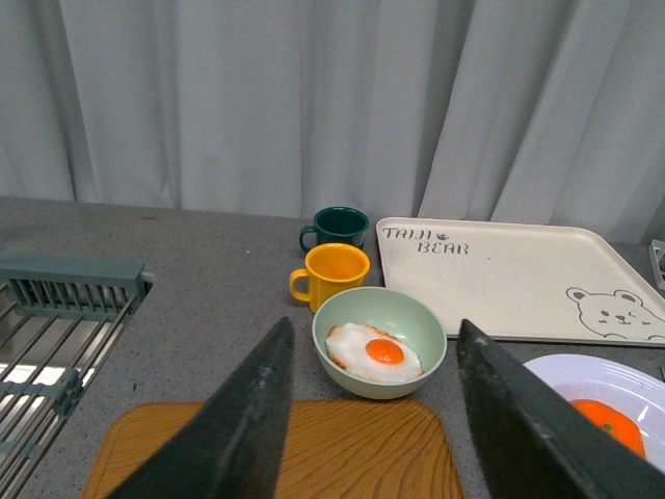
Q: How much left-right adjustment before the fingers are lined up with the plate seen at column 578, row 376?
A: Right: 24.1 cm.
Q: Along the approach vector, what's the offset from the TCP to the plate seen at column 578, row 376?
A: 22.1 cm.
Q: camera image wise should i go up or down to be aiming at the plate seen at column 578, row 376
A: Down.
